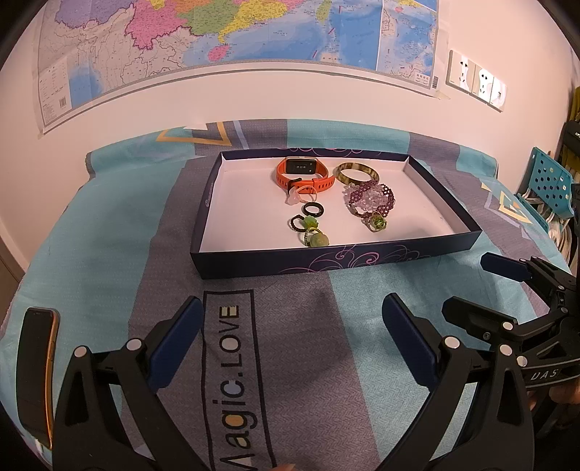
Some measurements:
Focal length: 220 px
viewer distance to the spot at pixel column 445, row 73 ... 0.291 m
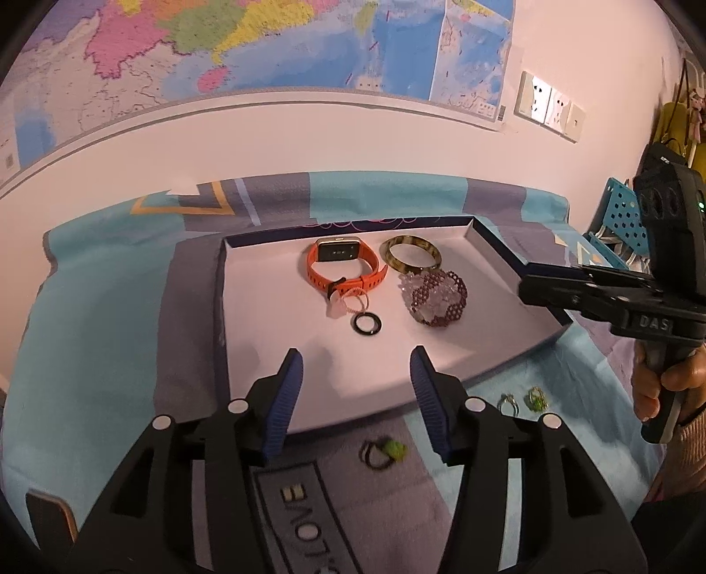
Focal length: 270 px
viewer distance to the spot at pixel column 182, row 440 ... 0.060 m
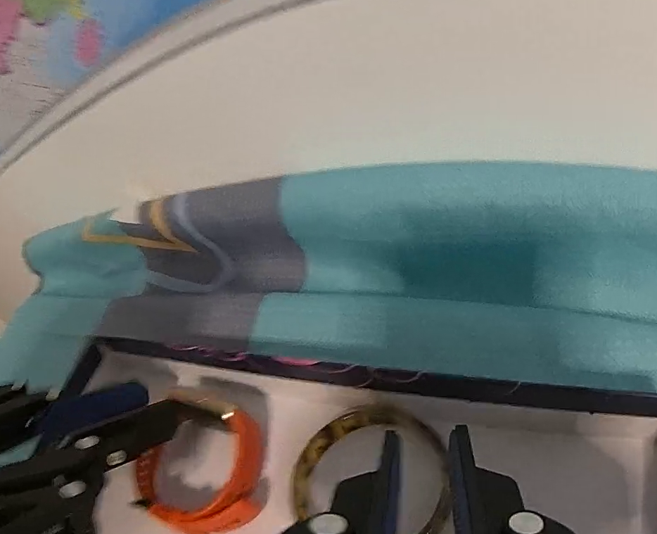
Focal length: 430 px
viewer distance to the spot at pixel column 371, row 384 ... 0.151 m
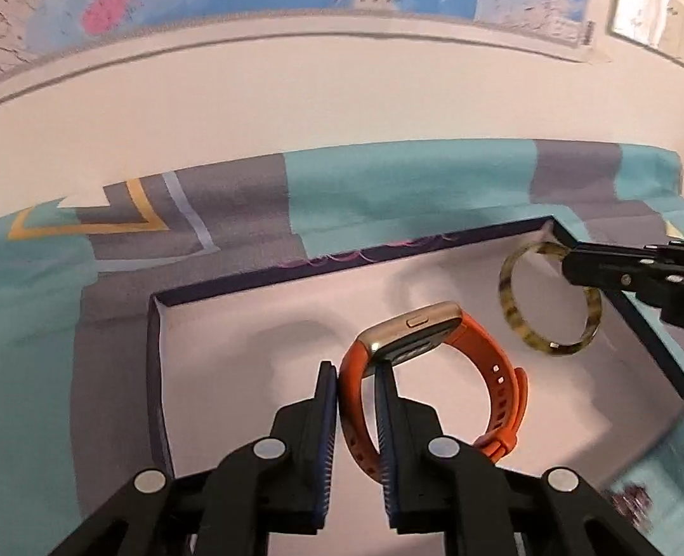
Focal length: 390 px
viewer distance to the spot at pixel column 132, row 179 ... 0.267 m
